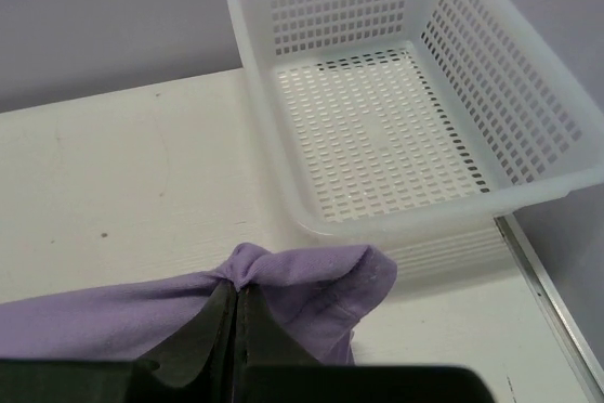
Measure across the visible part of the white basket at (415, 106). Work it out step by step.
Physical size ≈ 26.2 cm
Opposite edges: (259, 119), (557, 57)
Size in pixels = √((557 - 259)² + (119 - 57)²) = 304 px
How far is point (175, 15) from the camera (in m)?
0.494
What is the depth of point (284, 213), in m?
0.435
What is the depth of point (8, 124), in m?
0.535
